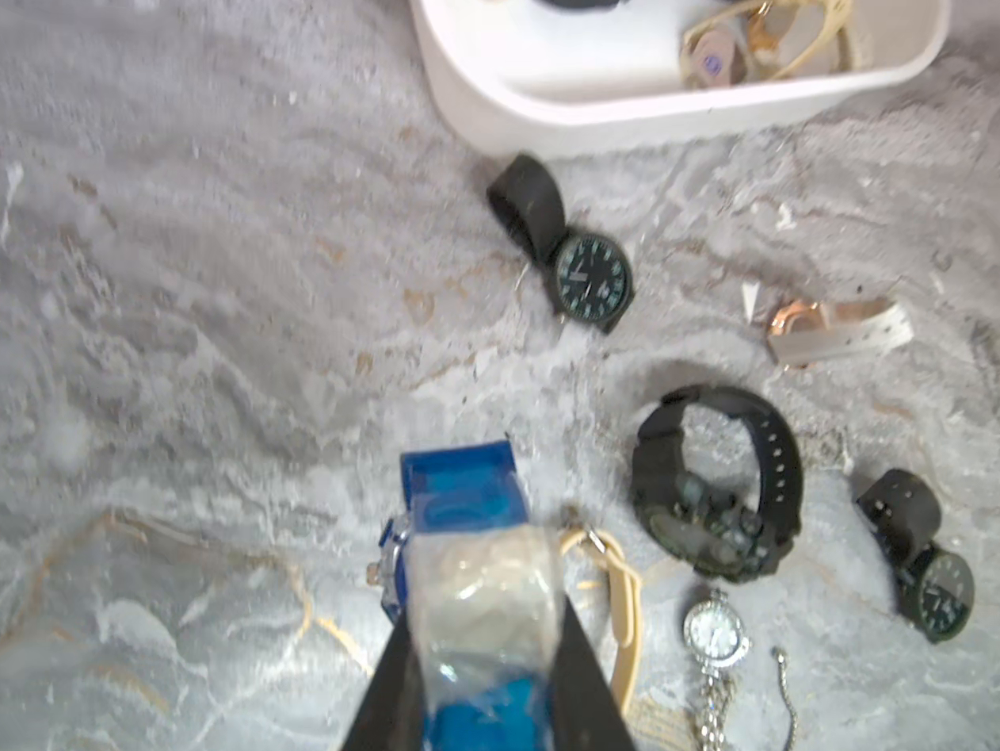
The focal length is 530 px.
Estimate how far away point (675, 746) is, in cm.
23.0
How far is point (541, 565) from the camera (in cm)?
7.1
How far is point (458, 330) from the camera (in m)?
0.23
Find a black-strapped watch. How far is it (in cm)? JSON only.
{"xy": [709, 530], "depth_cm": 20.0}
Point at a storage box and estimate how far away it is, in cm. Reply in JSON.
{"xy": [551, 81], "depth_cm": 25.8}
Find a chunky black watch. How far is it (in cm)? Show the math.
Position in the image: (582, 262)
Opposite edges: (494, 181), (622, 315)
Size in the image = sqrt((622 - 494)^2 + (315 - 181)^2) = 185 px
Actual size: about 8.2 cm
Depth = focal length * actual size / size in the image = 530 * 8.2 / 185 = 23.5 cm
